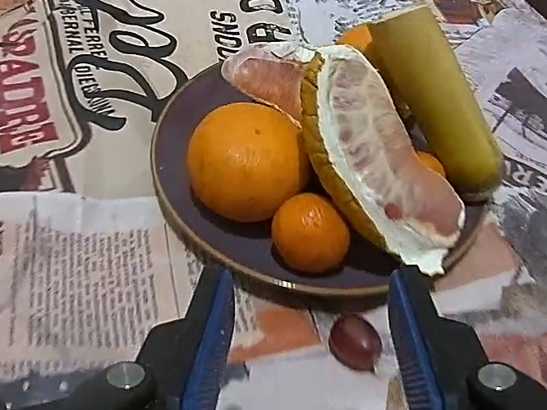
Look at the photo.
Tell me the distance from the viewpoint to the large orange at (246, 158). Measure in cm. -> approx. 23.5 cm
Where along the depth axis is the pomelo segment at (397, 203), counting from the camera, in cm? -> approx. 22.5 cm
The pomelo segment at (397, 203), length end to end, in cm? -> approx. 11.8 cm
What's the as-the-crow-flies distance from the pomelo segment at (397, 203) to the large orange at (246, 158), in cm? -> approx. 7.2 cm
